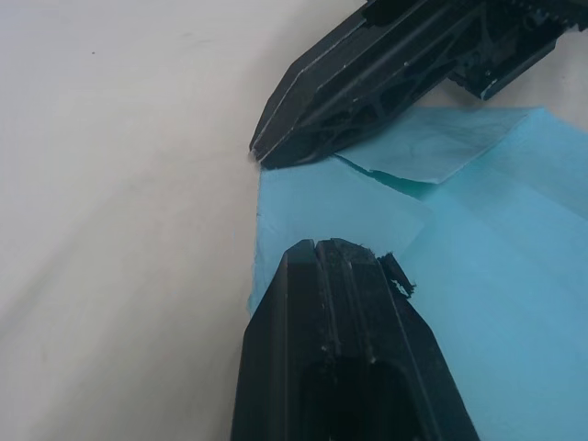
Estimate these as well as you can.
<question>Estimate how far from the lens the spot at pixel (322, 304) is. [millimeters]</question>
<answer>approx. 63 mm</answer>
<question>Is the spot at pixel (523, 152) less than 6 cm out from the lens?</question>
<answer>nope</answer>
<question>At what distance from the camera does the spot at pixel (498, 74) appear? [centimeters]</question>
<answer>approx. 11 cm</answer>
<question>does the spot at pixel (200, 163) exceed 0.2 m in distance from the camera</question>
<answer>nope</answer>
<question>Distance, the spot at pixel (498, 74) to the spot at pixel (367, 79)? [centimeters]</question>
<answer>approx. 5 cm</answer>
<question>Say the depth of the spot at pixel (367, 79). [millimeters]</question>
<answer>approx. 96 mm</answer>
